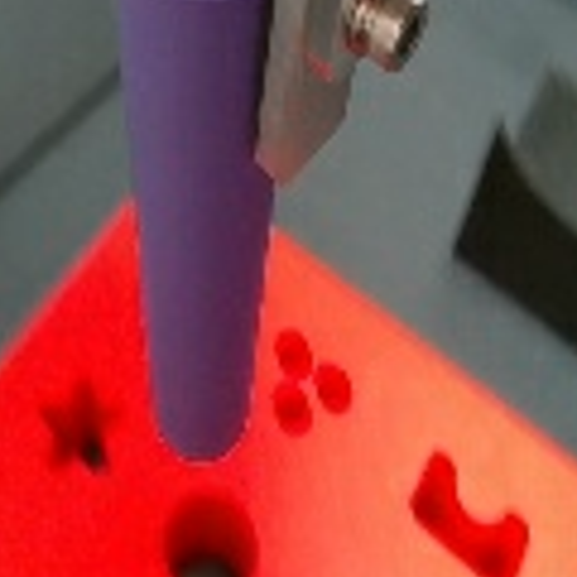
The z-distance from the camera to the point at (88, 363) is 13 in.
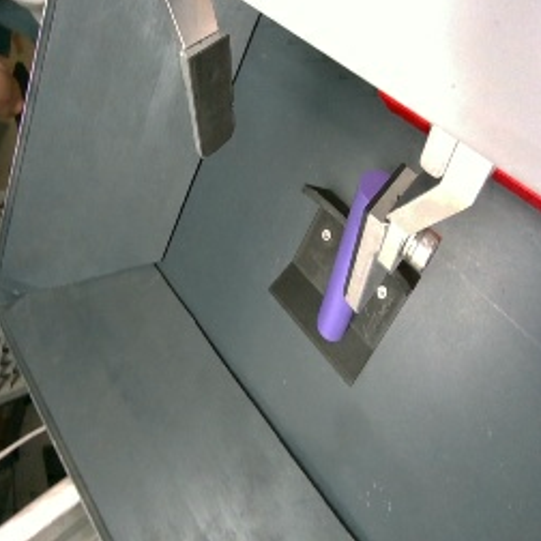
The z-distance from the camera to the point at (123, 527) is 15 in.
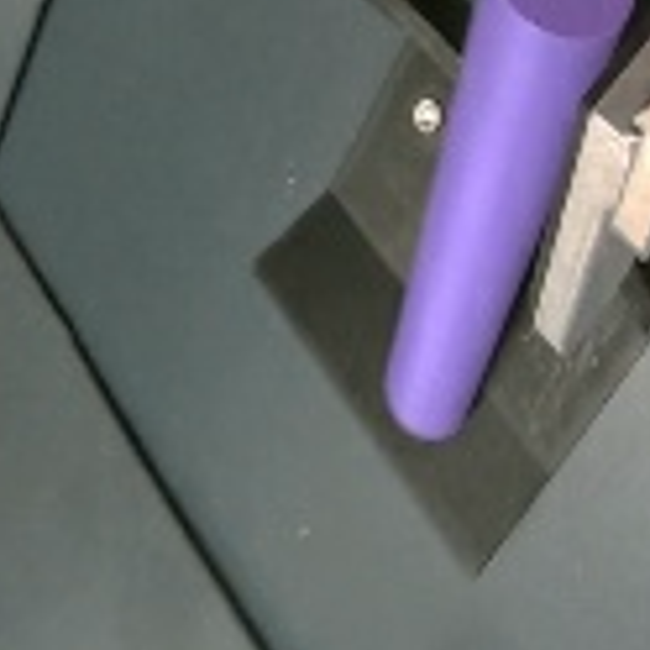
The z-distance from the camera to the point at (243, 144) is 14 in.
